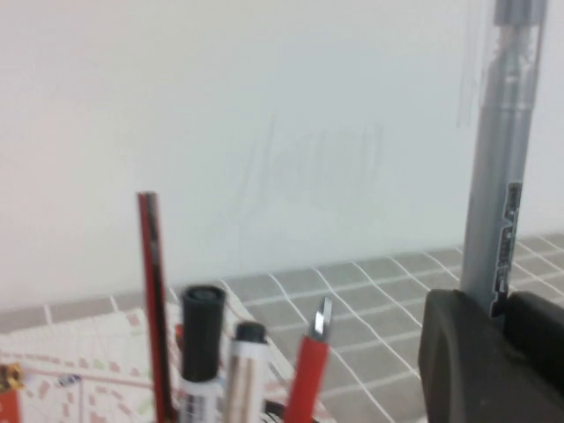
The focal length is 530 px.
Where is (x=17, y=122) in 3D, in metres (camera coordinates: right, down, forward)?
(-0.175, -0.065, 0.364)

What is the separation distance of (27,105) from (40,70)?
25mm

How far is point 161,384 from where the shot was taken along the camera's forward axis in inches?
7.76

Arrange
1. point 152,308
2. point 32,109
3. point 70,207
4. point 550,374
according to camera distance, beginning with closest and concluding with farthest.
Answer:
point 550,374 < point 152,308 < point 32,109 < point 70,207

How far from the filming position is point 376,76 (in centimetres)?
47.4

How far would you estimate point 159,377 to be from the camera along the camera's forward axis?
0.20 meters

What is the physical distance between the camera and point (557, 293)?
555mm

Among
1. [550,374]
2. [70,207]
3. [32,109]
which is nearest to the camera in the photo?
[550,374]

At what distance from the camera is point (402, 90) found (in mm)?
493

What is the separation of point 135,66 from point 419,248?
1.199ft

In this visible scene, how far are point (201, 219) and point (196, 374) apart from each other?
0.27 meters

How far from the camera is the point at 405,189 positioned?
21.66 inches

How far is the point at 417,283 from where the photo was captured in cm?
54.1

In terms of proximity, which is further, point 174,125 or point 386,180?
point 386,180

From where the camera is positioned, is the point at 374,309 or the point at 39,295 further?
the point at 374,309

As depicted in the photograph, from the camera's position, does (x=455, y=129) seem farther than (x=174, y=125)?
Yes

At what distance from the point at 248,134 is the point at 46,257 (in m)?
0.19

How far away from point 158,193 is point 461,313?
0.36m

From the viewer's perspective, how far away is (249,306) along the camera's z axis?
0.46m

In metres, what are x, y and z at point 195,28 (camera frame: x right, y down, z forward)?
(-0.058, -0.137, 0.385)

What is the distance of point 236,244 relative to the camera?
1.595 ft

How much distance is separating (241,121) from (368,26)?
5.25 inches

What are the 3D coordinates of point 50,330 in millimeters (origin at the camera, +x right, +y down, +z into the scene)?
(-167, 82, 398)
